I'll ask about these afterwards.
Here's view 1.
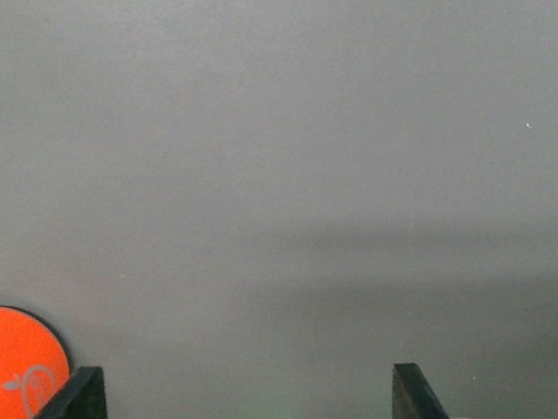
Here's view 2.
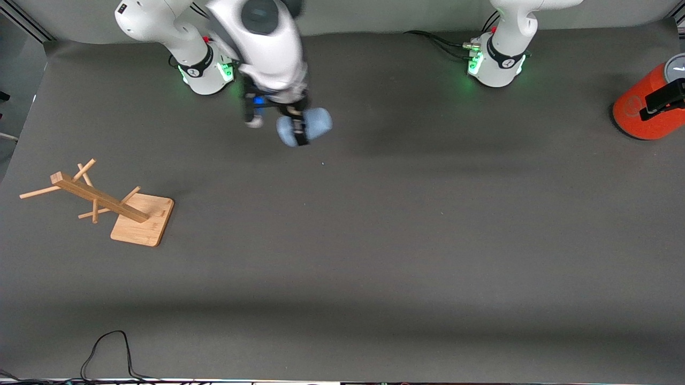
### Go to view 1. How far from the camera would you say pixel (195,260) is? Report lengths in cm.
Around 64.4 cm.

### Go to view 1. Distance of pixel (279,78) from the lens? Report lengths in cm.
Around 58.6 cm.

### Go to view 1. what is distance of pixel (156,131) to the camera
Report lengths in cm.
Around 60.3 cm.

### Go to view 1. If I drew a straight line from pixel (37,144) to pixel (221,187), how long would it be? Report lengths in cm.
Around 23.4 cm.

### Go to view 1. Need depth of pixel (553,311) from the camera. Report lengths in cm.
Around 65.4 cm.

